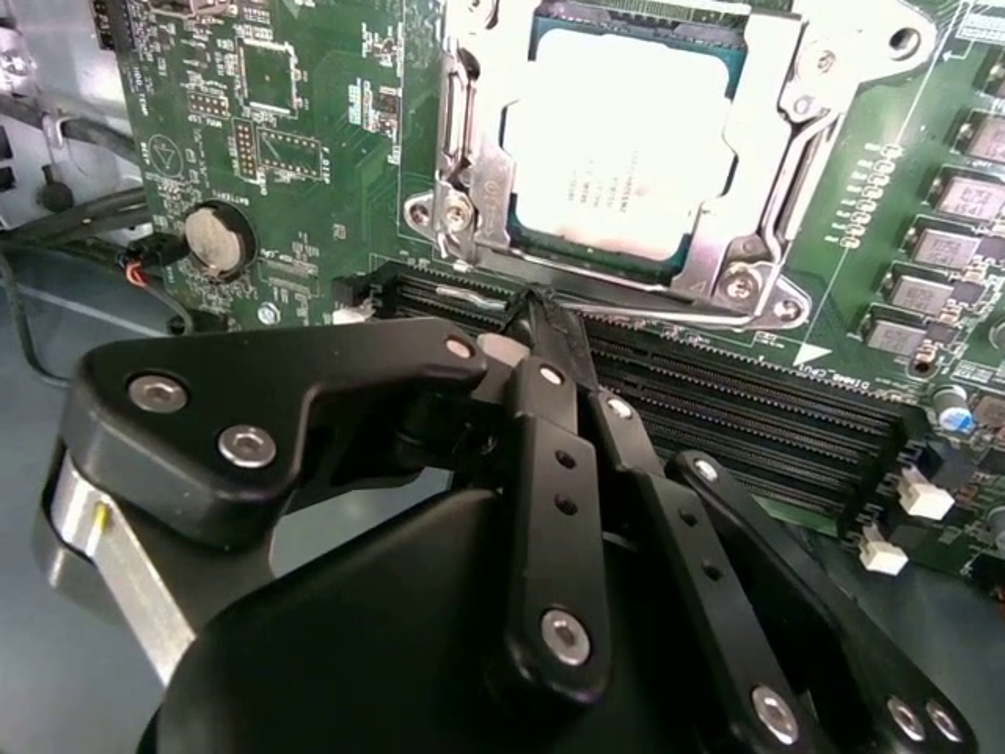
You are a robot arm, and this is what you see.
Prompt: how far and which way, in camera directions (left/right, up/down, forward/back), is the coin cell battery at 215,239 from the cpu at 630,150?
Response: 114 mm left, 7 mm down, 55 mm forward

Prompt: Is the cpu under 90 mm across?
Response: Yep

